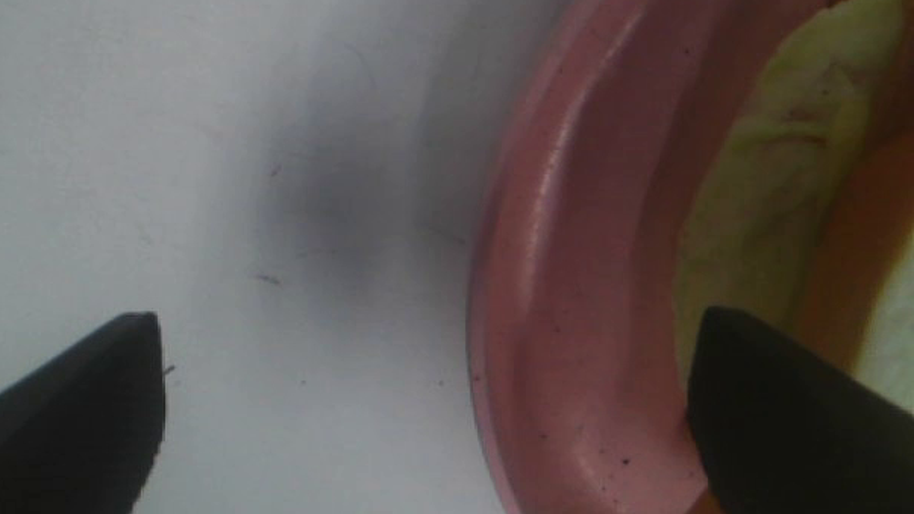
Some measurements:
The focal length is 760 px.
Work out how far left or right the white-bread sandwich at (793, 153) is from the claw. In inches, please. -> 2.9 in to the right
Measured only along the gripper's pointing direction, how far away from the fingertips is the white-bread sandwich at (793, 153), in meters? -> 0.039 m
